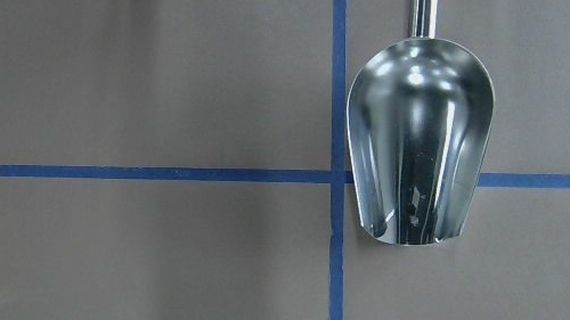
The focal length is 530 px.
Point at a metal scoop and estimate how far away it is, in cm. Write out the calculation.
Position in the image: (421, 98)
Edges: (367, 63), (492, 85)
Span in pixels = sqrt((492 - 367)^2 + (85 - 63)^2) = 127 px
True span ≈ 8.3 cm
Depth = focal length * true span / span in pixels = 530 * 8.3 / 127 = 34.6 cm
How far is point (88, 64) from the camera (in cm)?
44.8
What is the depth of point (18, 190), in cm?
44.5
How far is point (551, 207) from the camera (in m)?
0.38
